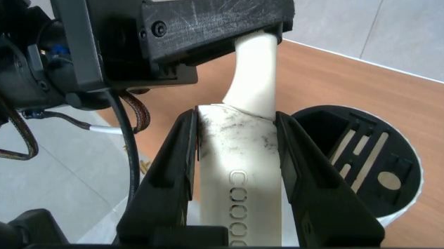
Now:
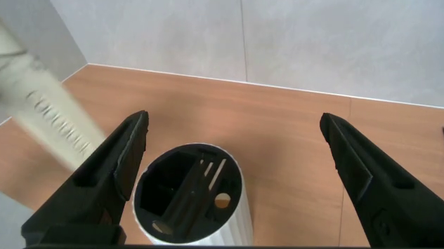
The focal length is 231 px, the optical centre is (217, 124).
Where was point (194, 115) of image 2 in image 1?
[291, 83]
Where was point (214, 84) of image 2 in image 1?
[316, 55]
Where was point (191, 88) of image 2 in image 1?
[288, 54]
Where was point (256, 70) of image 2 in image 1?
[377, 46]
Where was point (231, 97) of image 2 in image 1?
[336, 72]
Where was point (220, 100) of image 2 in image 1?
[322, 73]
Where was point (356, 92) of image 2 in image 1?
out of view
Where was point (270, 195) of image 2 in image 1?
hidden
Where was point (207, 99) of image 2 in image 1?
[307, 69]
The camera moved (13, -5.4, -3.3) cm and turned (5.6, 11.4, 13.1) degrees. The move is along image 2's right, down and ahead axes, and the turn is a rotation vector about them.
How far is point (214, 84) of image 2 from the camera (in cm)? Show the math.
Same point in image 1: (316, 55)
Lens distortion: small
Corrected for the turn = (316, 55) rotated by (-5.6, -11.4, -13.1) degrees = (250, 68)
Disparity in x = 250 - 214 = 36 px
Pixels from centre = 250 - 217 = 33 px
Depth = (focal length * move right - pixels from centre * move ahead) / disparity = (231 * 13 - 33 * (-3.3)) / 36 = (3003 - (-108.9)) / 36 = 3111.9 / 36 = 86.4 cm
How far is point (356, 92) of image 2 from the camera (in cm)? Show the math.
Same point in image 1: out of view, so can't triangulate
Estimated depth: about 69.3 cm
